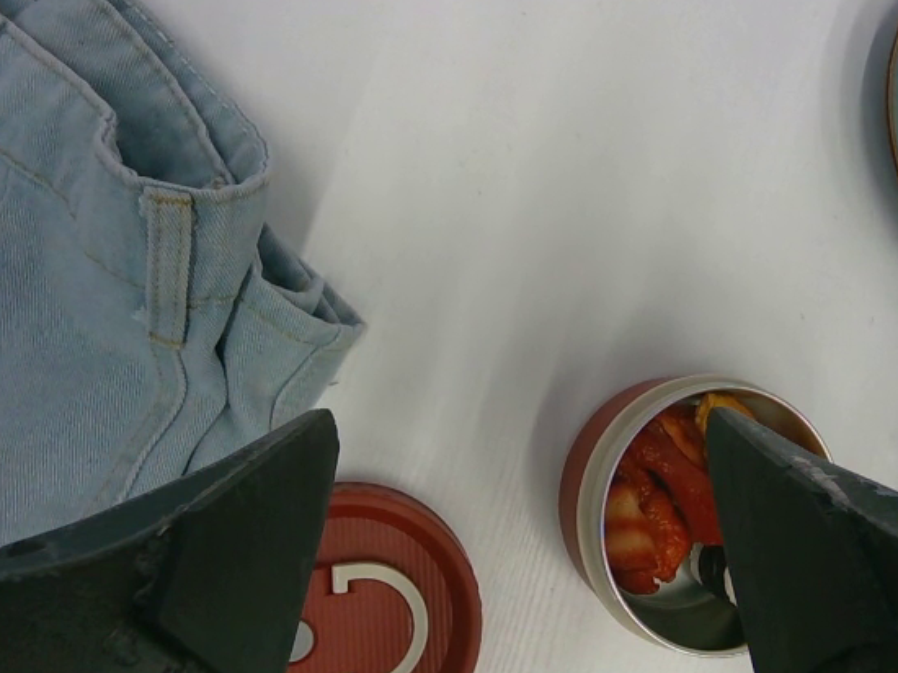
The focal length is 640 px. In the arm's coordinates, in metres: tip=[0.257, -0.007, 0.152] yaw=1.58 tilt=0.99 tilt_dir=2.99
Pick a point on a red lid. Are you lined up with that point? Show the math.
Red lid: pixel (389, 636)
Where the gripper would land if lowered vertically: (448, 410)
Offset right in the picture: about -0.026 m
Offset up in the picture: about -0.091 m
Picture right, in the arm's axes = (cos(yaw), sin(yaw)) = (cos(1.58), sin(1.58)) = (-0.009, 1.000)
Picture up, in the arm's axes = (-sin(yaw), cos(yaw)) = (-1.000, -0.009)
Move = offset right * picture right + offset up * picture up = -0.026 * (-0.009, 1.000) + (-0.091) * (-1.000, -0.009) = (0.091, -0.025) m
Goal = tip + move = (0.257, -0.007) + (0.091, -0.025) = (0.348, -0.032) m
Distance to move = sqrt(0.091^2 + (-0.025)^2) = 0.094 m
Lined up (within 0.02 m)? 0.094 >= 0.02, so no
